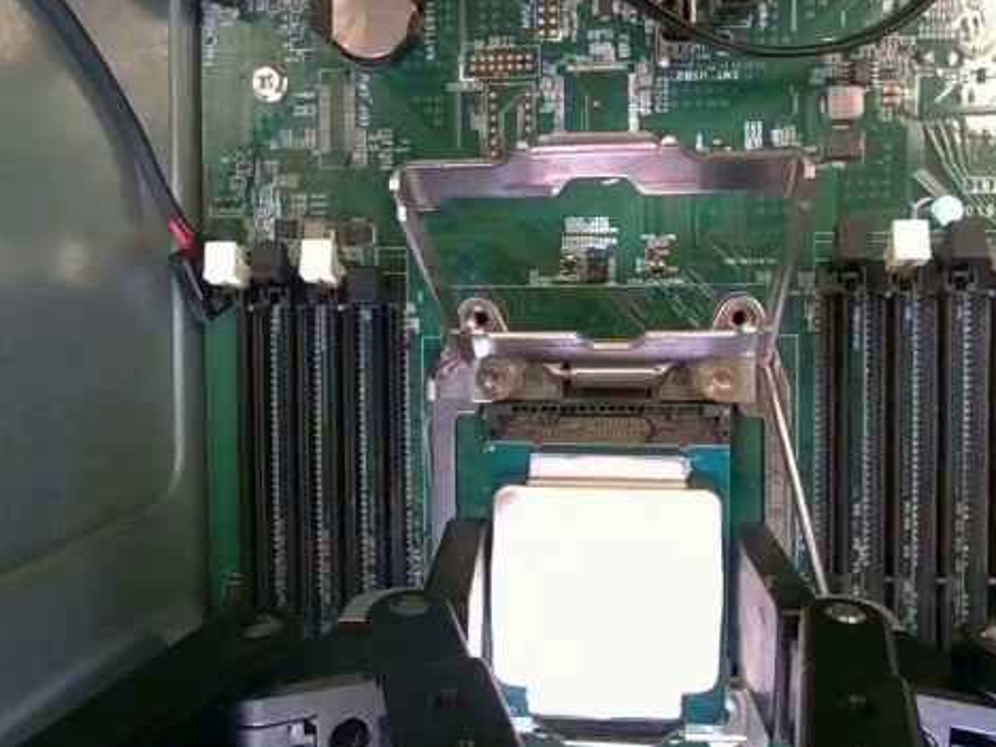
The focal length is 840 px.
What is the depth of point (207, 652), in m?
0.095
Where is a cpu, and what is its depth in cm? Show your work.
Position in the image: (607, 599)
Edges: (603, 719), (609, 489)
Apparent size = √((609 - 603)² + (719 - 489)²) = 230 px
Actual size ≈ 3.8 cm
Distance = focal length · actual size / apparent size = 840 · 3.8 / 230 = 13.9 cm
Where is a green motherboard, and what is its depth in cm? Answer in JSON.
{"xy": [499, 86], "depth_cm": 18.1}
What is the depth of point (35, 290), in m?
0.139
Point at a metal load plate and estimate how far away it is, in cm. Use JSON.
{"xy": [607, 169], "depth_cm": 12.1}
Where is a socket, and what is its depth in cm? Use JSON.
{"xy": [594, 422], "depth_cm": 17.5}
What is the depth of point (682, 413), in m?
0.173
